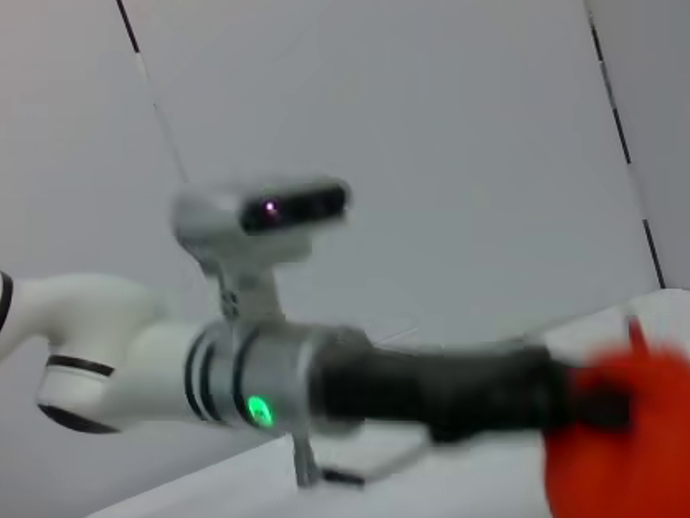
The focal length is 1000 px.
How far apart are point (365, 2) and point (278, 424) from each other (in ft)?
1.66

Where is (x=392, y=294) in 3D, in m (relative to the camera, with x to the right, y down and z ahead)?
(0.045, 0.034, 0.943)

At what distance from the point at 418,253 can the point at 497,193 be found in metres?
0.10

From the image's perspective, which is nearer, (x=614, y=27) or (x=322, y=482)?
(x=322, y=482)

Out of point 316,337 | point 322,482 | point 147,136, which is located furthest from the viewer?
point 147,136

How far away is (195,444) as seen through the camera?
35.94 inches

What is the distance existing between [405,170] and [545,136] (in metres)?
0.14

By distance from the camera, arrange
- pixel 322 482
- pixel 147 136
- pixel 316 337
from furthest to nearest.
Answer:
pixel 147 136 → pixel 322 482 → pixel 316 337

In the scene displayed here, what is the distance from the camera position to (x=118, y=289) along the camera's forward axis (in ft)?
1.93

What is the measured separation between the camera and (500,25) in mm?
938

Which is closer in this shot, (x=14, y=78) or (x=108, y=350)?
(x=108, y=350)

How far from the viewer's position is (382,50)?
914 millimetres

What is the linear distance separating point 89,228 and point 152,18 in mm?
186

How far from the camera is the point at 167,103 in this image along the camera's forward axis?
874 mm

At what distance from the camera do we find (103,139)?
0.87 meters

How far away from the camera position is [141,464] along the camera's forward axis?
90.2 centimetres

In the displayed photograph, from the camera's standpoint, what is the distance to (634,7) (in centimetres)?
88.0

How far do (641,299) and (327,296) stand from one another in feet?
1.02

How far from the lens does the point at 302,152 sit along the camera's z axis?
0.91 metres

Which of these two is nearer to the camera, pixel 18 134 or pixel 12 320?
pixel 12 320

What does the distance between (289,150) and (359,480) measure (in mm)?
318

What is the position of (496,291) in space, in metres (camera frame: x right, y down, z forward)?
(0.147, 0.031, 0.966)

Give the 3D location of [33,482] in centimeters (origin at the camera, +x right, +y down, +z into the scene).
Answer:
(-27.0, 19.5, 87.8)
